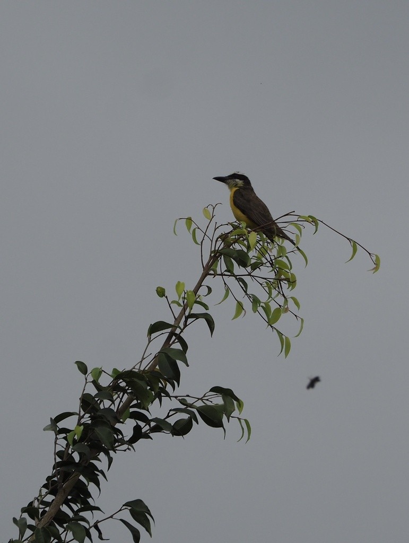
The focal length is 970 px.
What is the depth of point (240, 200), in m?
1.907
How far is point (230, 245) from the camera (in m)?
1.350
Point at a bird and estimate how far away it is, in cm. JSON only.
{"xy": [251, 206], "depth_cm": 187.2}
